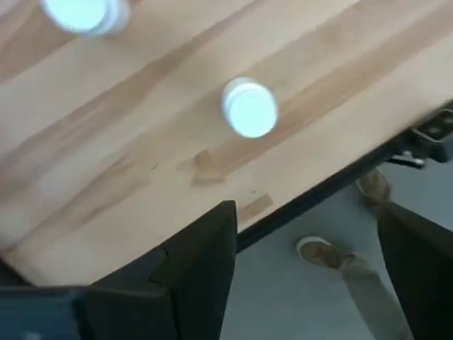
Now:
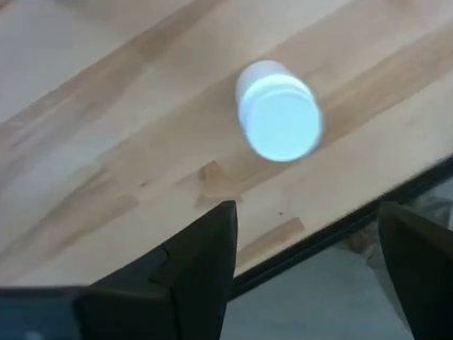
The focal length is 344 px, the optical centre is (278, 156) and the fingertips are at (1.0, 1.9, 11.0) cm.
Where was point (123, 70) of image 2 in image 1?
[143, 84]
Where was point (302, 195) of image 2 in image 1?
[269, 177]
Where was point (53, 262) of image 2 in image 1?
[80, 232]
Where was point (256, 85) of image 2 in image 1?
[235, 90]
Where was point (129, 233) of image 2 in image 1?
[140, 207]
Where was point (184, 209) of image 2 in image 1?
[182, 187]
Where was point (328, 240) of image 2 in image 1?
[292, 213]
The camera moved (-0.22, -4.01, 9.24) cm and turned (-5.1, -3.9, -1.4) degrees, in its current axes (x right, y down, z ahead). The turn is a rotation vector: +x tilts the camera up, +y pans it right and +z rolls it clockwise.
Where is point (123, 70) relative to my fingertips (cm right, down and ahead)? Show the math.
In image 1: (143, 84)
Lens distortion: small
Corrected for the turn = (143, 84) rotated by (5.1, 3.9, 1.4) degrees = (169, 50)
Shift in x = 169 - 123 = 46 px
Pixels from centre = 169 - 278 = -109 px
Depth = (focal length * move right - pixels from centre * move ahead) / shift = (344 * (-0.22) - (-109) * 9.24) / 46 = (-75.68 - (-1007.16)) / 46 = 931.48 / 46 = 20.2 cm
Right of the camera = (x - centre x) * depth / focal length = (123 - 278) * 20.2 / 344 = -9.1 cm
Down from the camera = (y - centre y) * depth / focal length = (70 - 156) * 20.2 / 344 = -5.0 cm
From the fingertips = (right, down, depth) - fingertips = (-9.1, -5.0, 20.2) - (1.0, 1.9, 11.0) = (-10.1, -6.9, 9.2) cm
Between the fingers? no
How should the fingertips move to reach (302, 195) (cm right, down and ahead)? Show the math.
In image 1: (269, 177)
Lens distortion: small
Corrected for the turn = (269, 177) rotated by (5.1, 3.9, 1.4) degrees = (292, 146)
Shift in y = 146 - 195 = -49 px
Pixels from centre = 146 - 156 = -10 px
Depth = (focal length * move down - pixels from centre * move ahead) / shift = (344 * (-4.01) - (-10) * 9.24) / (-49) = (-1379.44 - (-92.4)) / (-49) = -1287.04 / (-49) = 26.3 cm
Right of the camera = (x - centre x) * depth / focal length = (302 - 278) * 26.3 / 344 = 1.8 cm
Down from the camera = (y - centre y) * depth / focal length = (195 - 156) * 26.3 / 344 = 3.0 cm
From the fingertips = (right, down, depth) - fingertips = (1.8, 3.0, 26.3) - (1.0, 1.9, 11.0) = (0.8, 1.1, 15.3) cm
Between the fingers? no
